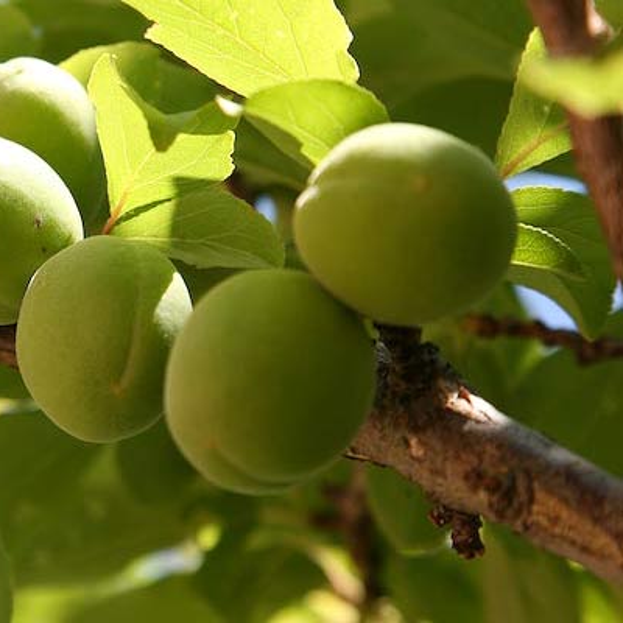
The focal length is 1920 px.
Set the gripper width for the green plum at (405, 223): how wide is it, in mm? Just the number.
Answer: 36
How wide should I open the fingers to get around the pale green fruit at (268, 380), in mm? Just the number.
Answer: 37
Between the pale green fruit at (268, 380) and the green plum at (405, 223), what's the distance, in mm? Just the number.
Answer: 33
